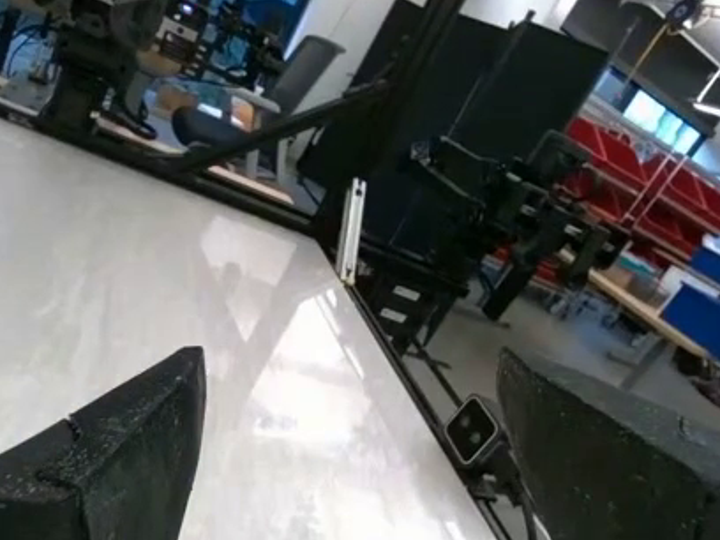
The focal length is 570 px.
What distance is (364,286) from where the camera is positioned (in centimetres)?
93.3

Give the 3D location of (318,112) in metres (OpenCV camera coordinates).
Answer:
(-0.058, -0.214, 0.775)

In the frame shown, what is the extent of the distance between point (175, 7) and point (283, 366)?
35.0cm

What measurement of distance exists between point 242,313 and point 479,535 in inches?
10.66

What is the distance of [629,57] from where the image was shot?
16.850ft

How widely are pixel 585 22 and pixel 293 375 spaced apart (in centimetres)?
533.4

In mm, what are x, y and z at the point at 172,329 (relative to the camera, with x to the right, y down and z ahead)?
(-149, 47, 440)

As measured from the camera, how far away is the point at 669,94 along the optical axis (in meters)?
5.254

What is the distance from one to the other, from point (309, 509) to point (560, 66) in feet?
11.409

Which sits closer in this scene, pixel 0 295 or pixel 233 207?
pixel 0 295

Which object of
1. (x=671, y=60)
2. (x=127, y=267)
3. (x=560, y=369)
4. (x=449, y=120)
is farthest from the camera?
(x=671, y=60)

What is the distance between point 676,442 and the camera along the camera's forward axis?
7.1cm

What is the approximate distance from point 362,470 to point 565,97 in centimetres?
334.3

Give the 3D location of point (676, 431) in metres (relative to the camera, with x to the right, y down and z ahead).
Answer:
(0.039, 0.020, 0.075)

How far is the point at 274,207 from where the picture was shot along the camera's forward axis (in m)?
0.838

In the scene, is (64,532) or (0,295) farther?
(0,295)

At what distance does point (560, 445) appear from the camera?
8.8cm

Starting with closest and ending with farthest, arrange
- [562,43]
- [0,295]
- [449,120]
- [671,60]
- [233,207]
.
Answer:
1. [0,295]
2. [233,207]
3. [562,43]
4. [449,120]
5. [671,60]

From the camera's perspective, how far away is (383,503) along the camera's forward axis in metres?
0.396

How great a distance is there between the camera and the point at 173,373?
89 millimetres

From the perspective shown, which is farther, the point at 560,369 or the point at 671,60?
the point at 671,60

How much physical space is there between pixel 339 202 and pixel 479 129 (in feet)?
9.475

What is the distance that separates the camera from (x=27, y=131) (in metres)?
0.642
